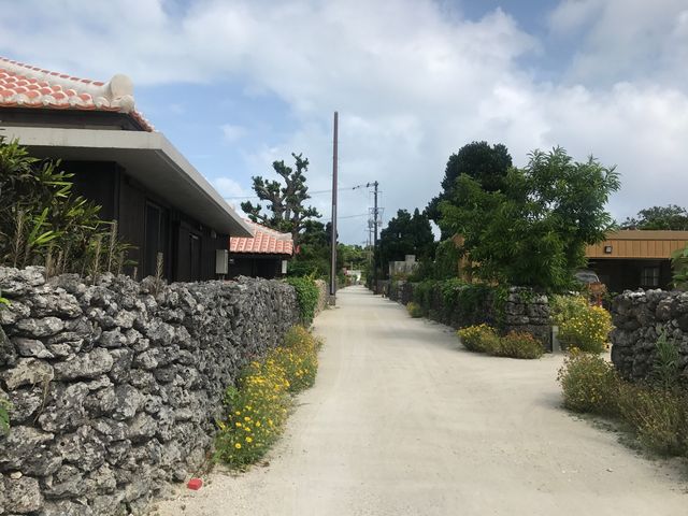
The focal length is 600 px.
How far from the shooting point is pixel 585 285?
619 inches

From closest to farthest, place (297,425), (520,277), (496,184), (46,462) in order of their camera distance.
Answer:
1. (46,462)
2. (297,425)
3. (520,277)
4. (496,184)

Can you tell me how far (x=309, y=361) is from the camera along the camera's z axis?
9492 millimetres

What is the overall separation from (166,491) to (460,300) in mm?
13785

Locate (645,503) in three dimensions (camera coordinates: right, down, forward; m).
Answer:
(2.34, 1.91, 4.64)

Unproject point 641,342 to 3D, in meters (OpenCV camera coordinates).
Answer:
(3.66, 1.04, 7.36)

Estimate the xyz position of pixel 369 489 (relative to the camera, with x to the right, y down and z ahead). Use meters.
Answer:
(0.21, 1.90, 4.91)

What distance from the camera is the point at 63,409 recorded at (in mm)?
3379

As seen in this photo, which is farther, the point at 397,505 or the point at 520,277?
the point at 520,277

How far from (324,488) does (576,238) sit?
11.2m

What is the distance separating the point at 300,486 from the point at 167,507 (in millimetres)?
1138

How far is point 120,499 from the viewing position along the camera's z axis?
12.6 feet

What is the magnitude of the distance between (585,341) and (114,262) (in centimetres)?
1099

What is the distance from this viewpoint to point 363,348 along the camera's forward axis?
14.1 meters

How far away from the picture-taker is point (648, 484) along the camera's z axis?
199 inches

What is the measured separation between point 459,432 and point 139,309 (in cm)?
400

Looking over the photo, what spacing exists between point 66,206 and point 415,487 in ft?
12.2

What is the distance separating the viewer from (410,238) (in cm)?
6694

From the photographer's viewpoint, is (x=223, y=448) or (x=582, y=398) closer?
(x=223, y=448)

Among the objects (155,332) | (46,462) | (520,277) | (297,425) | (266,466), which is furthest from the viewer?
(520,277)

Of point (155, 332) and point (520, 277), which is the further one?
point (520, 277)

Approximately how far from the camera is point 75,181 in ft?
25.0

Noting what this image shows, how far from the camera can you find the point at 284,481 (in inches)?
201
